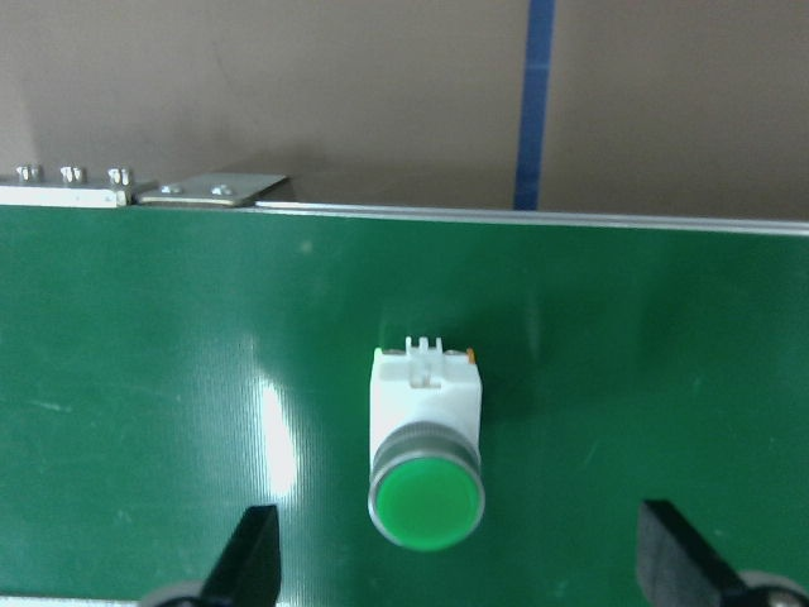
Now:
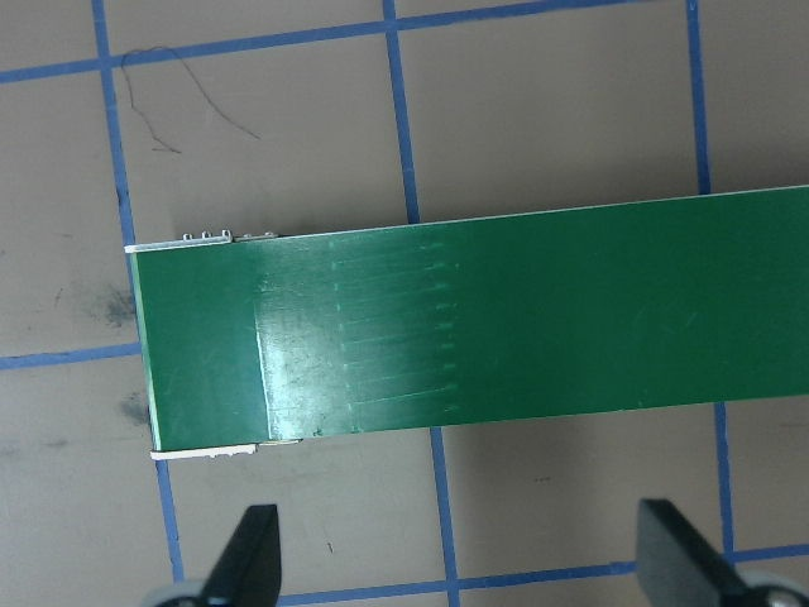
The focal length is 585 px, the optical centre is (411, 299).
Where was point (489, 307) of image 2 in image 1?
[690, 413]
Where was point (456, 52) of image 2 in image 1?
out of view
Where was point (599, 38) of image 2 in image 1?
out of view
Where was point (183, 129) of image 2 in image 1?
out of view
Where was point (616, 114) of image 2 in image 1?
out of view
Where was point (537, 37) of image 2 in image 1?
out of view
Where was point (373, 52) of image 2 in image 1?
out of view
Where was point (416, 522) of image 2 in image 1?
out of view
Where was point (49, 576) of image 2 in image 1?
out of view
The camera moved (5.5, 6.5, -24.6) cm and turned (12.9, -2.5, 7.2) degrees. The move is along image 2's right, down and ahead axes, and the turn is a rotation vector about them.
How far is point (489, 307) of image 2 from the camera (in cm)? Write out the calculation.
Match in image 1: (690, 413)
Lens distortion: small
Corrected for the turn = (690, 413) rotated by (-12.9, 2.5, -7.2) degrees = (764, 520)
Disparity in x = 764 − 489 = 275 px
Pixels from centre = 764 − 411 = 353 px
Depth = (focal length × move right − pixels from centre × move ahead) ÷ disparity = (585 × 5.5 − 353 × (-24.6)) ÷ 275 = (3217.5 − (-8683.8)) ÷ 275 = 11901.3 ÷ 275 = 43.3 cm
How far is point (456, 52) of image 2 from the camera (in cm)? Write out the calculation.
Match in image 1: out of view, so can't triangulate
Estimated depth ≈ 48.2 cm
